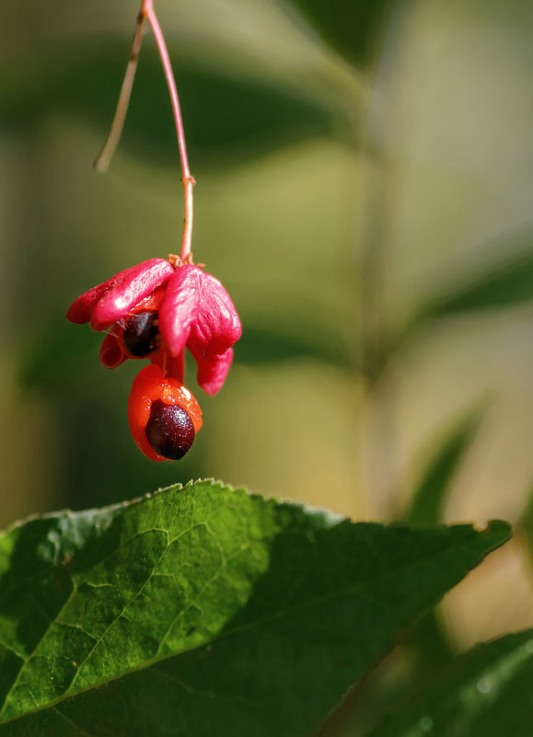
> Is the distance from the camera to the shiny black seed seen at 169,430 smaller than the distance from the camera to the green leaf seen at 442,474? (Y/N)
Y
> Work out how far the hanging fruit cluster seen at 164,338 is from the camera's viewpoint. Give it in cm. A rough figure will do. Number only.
10
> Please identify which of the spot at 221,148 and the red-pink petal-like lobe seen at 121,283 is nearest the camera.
red-pink petal-like lobe seen at 121,283
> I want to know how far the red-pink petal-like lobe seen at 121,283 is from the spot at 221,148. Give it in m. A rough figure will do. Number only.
0.07
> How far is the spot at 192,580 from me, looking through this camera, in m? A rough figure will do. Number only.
0.10
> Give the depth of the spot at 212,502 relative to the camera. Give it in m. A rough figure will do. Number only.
0.10
